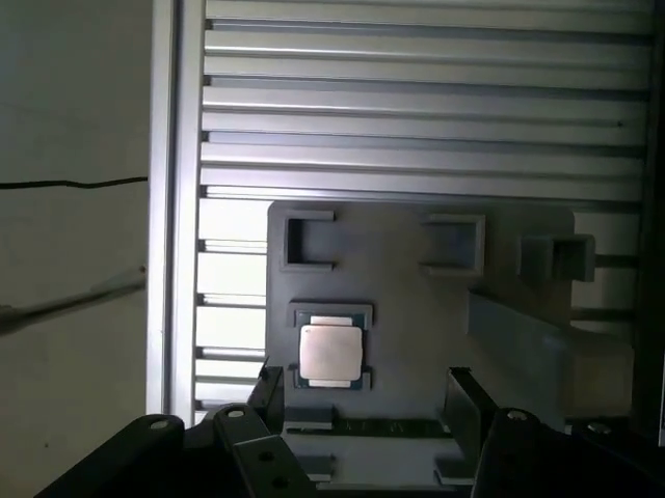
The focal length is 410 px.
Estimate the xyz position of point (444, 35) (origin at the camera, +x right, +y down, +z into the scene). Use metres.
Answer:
(0.079, -0.155, 0.290)

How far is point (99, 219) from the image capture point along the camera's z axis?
1132 mm

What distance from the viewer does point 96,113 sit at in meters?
1.122

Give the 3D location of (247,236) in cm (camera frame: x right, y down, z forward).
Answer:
(-6.2, -1.3, 29.8)

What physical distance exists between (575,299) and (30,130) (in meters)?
1.369

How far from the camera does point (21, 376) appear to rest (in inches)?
45.72

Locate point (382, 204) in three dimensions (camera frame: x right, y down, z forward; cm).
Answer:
(3.5, -3.5, 28.9)

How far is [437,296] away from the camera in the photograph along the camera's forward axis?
0.291 m

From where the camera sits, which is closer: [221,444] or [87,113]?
[221,444]

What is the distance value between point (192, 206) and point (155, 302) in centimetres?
7.5

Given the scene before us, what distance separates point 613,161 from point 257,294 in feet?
0.898

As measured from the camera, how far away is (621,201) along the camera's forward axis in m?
0.292

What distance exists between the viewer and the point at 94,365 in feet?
3.781

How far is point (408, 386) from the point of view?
295 mm

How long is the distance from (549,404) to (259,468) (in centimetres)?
13.2

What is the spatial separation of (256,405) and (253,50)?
26.1cm

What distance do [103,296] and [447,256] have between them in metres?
1.124

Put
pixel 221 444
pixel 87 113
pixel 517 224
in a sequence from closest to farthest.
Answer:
pixel 221 444 → pixel 517 224 → pixel 87 113

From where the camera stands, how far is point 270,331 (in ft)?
0.964

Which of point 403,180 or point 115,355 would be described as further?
point 115,355

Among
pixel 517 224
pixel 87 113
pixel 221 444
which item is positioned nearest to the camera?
pixel 221 444

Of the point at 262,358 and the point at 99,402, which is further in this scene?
the point at 99,402

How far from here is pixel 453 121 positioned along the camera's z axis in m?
0.292
